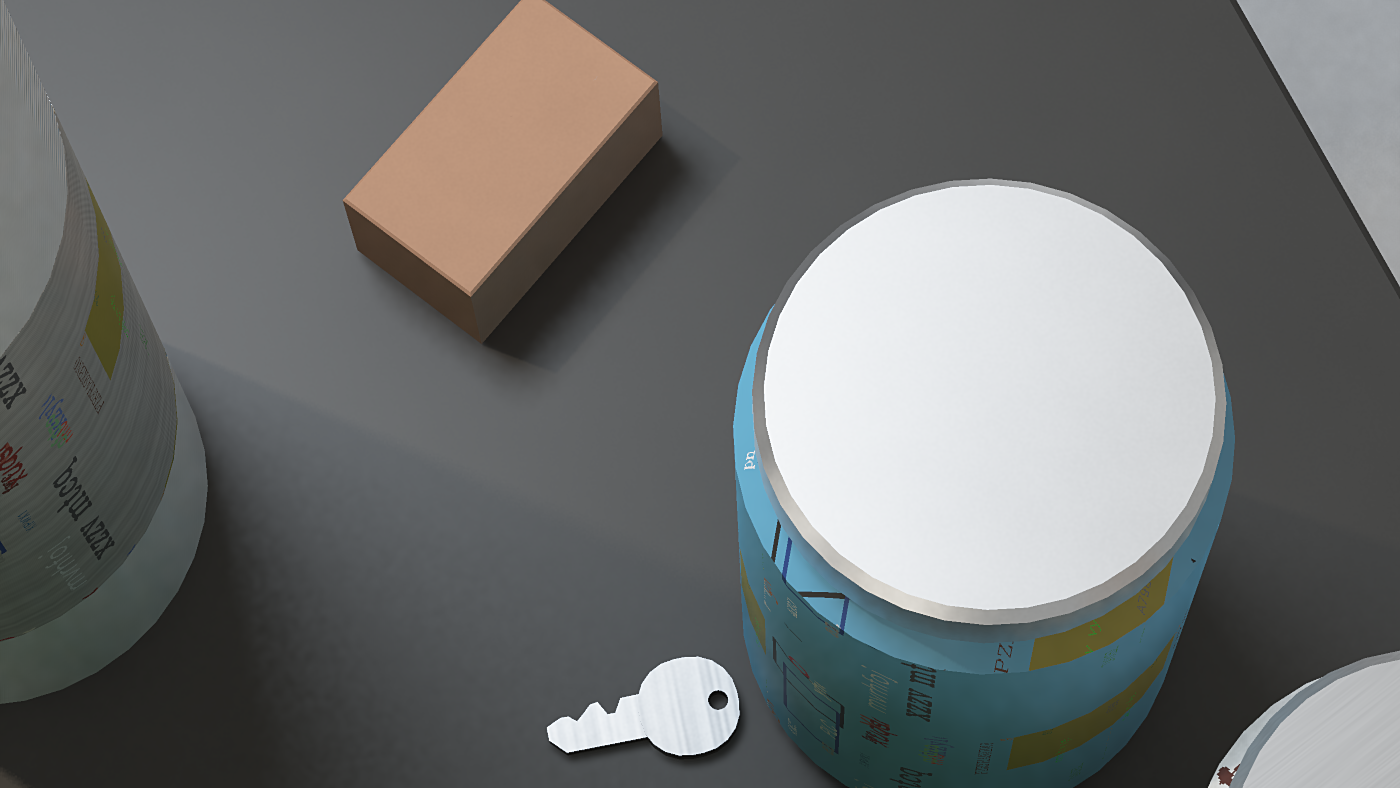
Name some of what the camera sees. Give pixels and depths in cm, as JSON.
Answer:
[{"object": "key", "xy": [660, 714], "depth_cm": 73.7}]

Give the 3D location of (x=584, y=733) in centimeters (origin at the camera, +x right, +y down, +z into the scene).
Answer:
(-2.3, 6.7, 73.6)

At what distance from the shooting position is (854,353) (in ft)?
2.049

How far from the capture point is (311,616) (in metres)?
0.749

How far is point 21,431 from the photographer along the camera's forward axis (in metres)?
0.630

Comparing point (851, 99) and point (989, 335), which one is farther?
point (851, 99)

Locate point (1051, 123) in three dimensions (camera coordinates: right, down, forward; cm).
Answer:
(7.3, -5.7, 78.1)

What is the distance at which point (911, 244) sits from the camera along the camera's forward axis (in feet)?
2.070

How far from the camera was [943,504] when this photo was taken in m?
0.615

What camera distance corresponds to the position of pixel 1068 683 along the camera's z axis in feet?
2.104

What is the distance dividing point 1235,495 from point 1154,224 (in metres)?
0.061

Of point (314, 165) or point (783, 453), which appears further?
point (314, 165)

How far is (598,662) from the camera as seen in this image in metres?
0.744

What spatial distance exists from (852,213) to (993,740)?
14.7 centimetres

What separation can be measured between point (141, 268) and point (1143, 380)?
24.5cm

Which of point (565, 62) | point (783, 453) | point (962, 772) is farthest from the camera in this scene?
point (565, 62)

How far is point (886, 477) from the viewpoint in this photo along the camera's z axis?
2.025ft

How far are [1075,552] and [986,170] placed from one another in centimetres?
18.1
